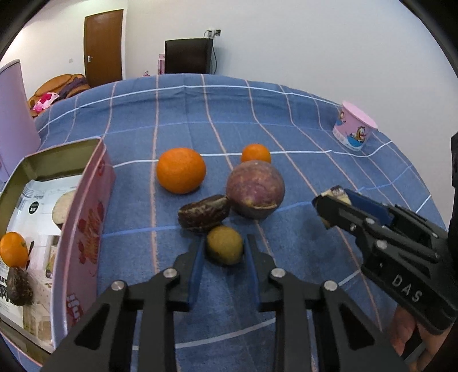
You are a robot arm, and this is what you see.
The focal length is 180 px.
- Taking image rows numbered from the bottom, is the row of the small yellow-brown fruit at pixel (225,249) minus the row of the big purple round fruit at pixel (254,189) negative or positive?
- Negative
- If the robot shifts sideways to the camera's right, does it go away from or toward the open pink tin at pixel (86,223)?
- Away from
- When rendering a z-buffer whose values increase with distance from the camera, which has the larger value, the smaller orange at pixel (256,154) or the dark brown wrinkled fruit at pixel (203,213)?
- The smaller orange
